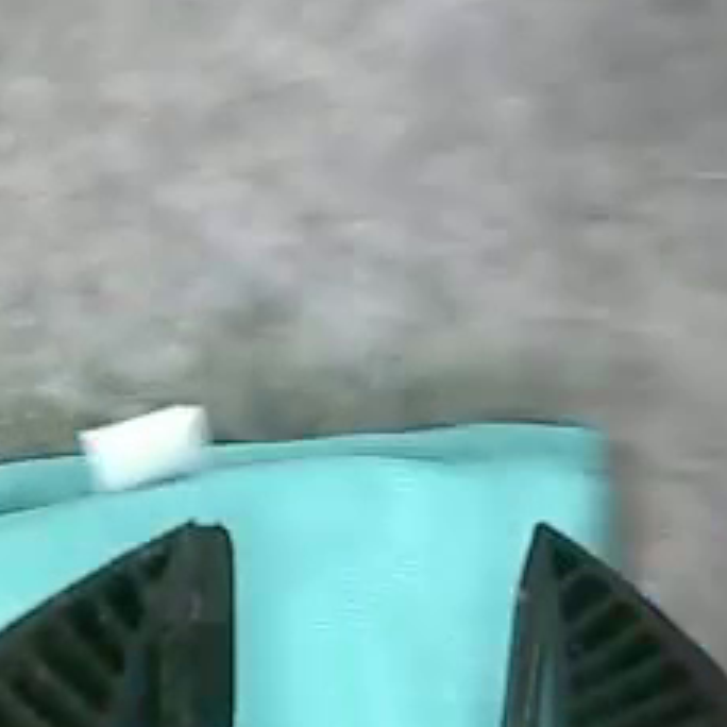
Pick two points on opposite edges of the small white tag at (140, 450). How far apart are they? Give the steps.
Real size: about 1.8 cm
Opposite edges: (91, 465), (207, 431)
Apparent size = sqrt((207 - 91)^2 + (465 - 431)^2) = 121 px
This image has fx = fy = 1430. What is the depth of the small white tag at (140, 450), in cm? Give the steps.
Distance = focal length * real size / apparent size = 1430 * 1.8 / 121 = 21.3 cm
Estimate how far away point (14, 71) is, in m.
0.20
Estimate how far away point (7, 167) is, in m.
0.20
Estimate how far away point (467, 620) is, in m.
0.22
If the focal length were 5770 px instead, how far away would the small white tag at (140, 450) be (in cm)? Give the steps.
Distance = focal length * real size / apparent size = 5770 * 1.8 / 121 = 85.8 cm
